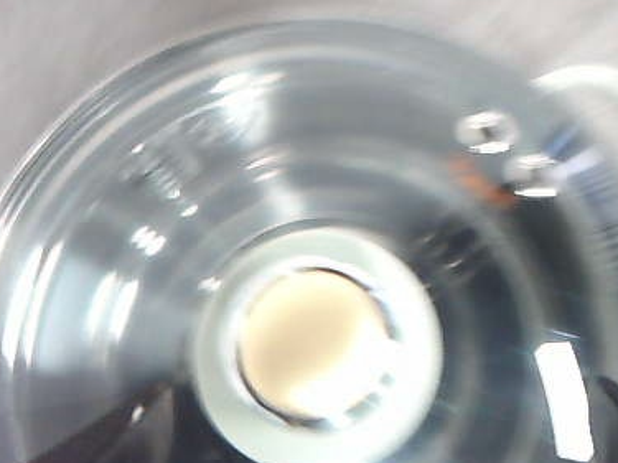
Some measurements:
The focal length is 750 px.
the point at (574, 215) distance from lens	267 mm.
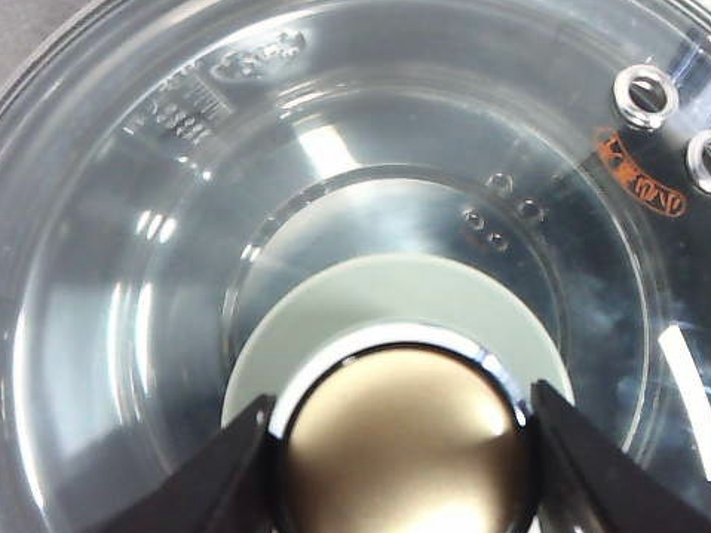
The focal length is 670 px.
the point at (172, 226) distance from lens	236 mm.
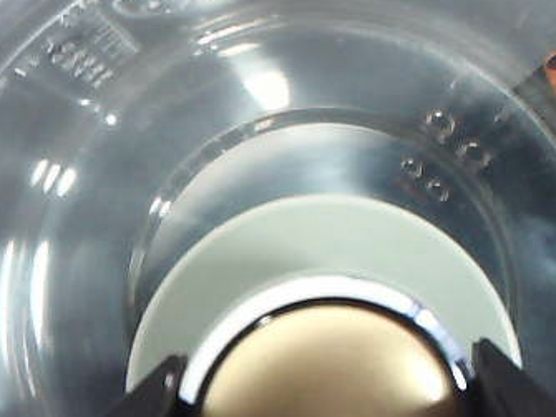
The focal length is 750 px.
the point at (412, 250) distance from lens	139 mm.
